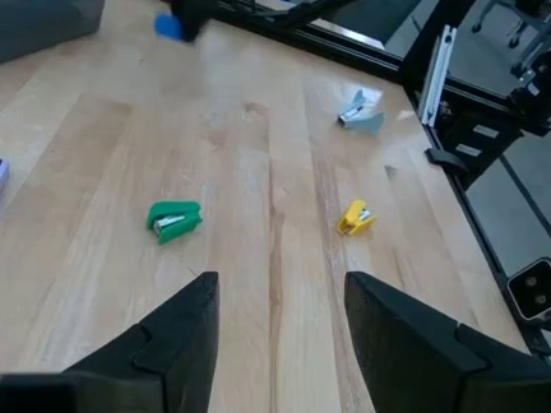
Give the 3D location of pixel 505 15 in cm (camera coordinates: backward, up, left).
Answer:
(-490.7, 216.4, -259.8)

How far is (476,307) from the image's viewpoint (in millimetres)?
371

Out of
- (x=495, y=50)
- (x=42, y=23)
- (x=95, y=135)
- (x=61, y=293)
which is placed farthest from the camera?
(x=495, y=50)

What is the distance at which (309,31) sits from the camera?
2.156 ft

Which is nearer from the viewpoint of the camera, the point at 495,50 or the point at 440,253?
the point at 440,253

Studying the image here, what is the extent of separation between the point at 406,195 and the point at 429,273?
4.21 inches

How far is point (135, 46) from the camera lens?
0.47 meters

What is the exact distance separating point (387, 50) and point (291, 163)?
1.325 feet

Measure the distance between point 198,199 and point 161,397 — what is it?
0.28m

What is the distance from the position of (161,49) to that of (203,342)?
0.47 metres

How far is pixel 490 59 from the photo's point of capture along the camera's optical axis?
412.9cm

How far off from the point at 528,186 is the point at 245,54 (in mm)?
2654

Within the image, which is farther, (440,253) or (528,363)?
(440,253)

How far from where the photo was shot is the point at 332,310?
306mm

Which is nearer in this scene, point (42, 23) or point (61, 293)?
point (61, 293)

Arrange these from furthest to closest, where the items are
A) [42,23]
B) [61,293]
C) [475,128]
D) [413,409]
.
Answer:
[475,128] → [42,23] → [61,293] → [413,409]

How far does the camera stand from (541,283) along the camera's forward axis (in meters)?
0.37

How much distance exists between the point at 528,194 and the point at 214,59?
2627 millimetres

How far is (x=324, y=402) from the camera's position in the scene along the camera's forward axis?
0.25m

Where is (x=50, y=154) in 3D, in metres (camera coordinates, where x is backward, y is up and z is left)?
(-0.307, 0.040, 0.174)

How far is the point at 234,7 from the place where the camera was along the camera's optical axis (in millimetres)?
615

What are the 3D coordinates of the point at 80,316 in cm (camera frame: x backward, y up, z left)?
(-23.1, -6.4, 11.3)

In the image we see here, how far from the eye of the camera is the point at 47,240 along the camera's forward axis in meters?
0.26
